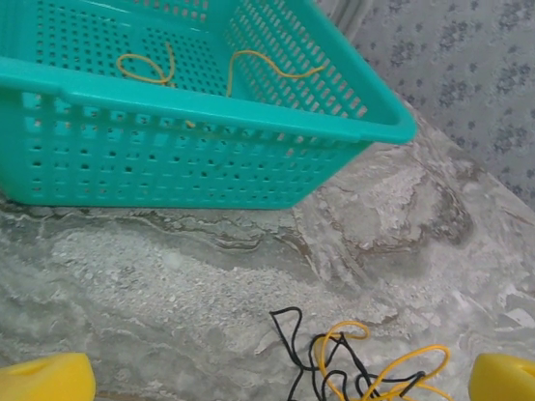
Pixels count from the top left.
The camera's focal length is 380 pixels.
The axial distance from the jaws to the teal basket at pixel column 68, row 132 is 9.8 centimeters.
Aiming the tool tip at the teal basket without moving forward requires 9.3 centimeters to the left and 4.0 centimeters up.
